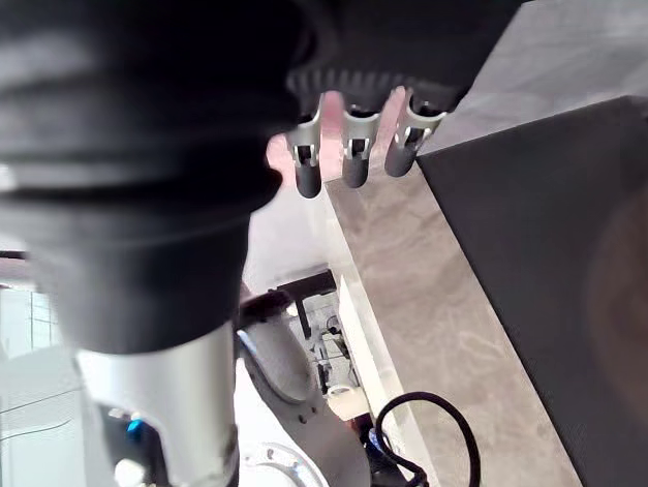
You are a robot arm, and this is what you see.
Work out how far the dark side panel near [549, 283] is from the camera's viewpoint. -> Somewhere near 56.7 cm.
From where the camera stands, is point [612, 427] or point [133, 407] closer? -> Point [133, 407].
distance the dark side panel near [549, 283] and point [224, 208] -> The distance is about 66.0 cm.
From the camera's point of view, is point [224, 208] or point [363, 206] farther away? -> Looks like point [363, 206].
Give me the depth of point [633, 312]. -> Roughly 54.7 cm.
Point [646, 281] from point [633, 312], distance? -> I get 6.6 cm.
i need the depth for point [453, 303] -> Around 56.2 cm.
